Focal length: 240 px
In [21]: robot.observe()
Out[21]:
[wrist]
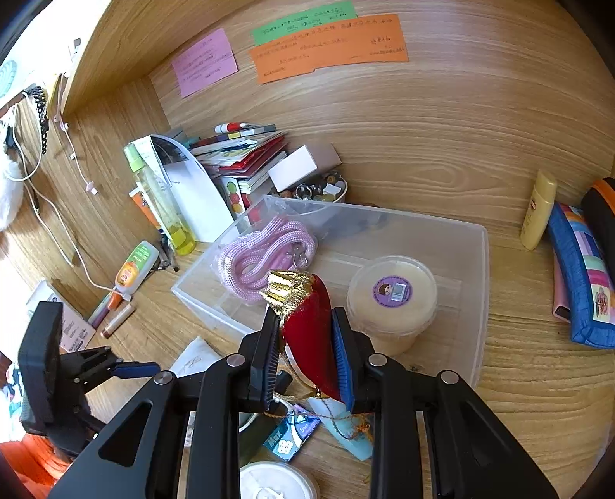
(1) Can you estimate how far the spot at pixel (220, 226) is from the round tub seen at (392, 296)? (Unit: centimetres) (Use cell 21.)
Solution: 27.8 centimeters
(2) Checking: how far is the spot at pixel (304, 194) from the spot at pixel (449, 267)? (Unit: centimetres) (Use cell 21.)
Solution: 19.8 centimeters
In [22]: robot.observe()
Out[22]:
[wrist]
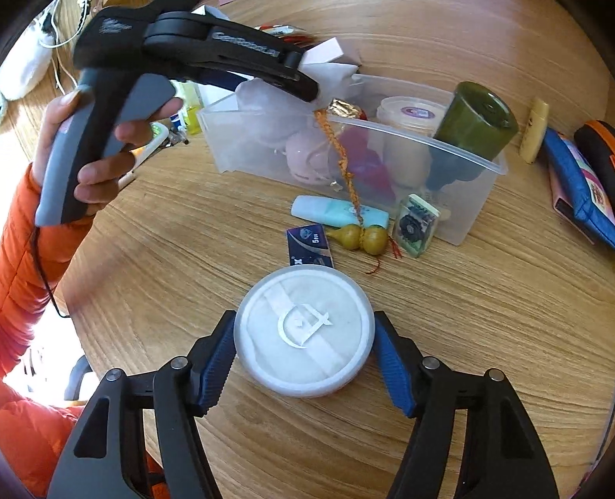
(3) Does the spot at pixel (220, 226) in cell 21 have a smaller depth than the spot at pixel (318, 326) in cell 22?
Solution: no
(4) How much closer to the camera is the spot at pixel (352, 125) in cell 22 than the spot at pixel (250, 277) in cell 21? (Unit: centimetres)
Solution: 12.1 centimeters
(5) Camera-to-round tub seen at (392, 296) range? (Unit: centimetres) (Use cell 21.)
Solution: 15.9 centimeters
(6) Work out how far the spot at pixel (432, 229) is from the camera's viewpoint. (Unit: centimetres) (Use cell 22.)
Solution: 13.6 centimeters
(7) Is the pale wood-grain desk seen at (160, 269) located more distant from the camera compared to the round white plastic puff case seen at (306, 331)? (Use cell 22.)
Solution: yes
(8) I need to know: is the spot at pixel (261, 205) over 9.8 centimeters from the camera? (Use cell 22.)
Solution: yes
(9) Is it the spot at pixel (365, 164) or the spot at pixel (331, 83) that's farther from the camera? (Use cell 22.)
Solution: the spot at pixel (331, 83)
